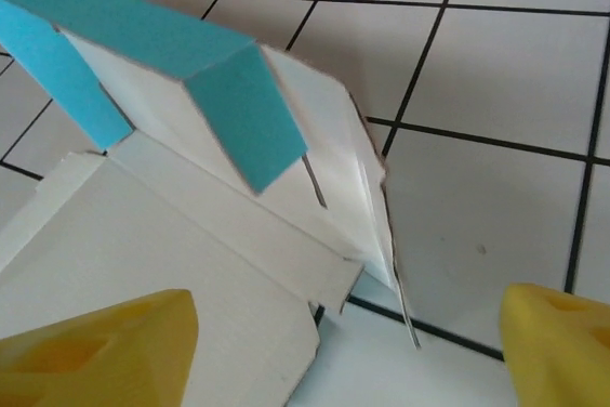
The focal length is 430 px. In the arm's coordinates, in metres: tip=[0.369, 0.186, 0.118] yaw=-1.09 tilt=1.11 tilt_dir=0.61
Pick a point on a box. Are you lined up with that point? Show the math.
Box: at (208, 213)
Spot straight below the gripper: (411, 381)
Error right in the image ≈ -0.108 m
Error up in the image ≈ 0.093 m
Image right, in the arm's axes = (cos(yaw), sin(yaw)) = (cos(-1.09), sin(-1.09)) = (0.462, -0.887)
Image up, in the arm's axes = (-sin(yaw), cos(yaw)) = (0.887, 0.462)
Move = error right × image right + error up × image up = -0.108 × (0.462, -0.887) + 0.093 × (0.887, 0.462) = (0.033, 0.139) m
Target = tip + move = (0.369, 0.186) + (0.033, 0.139) = (0.402, 0.325) m
Distance to move = √(0.033² + 0.139²) = 0.143 m
Lined up (within 0.02 m)? 0.143 ≥ 0.02, so no
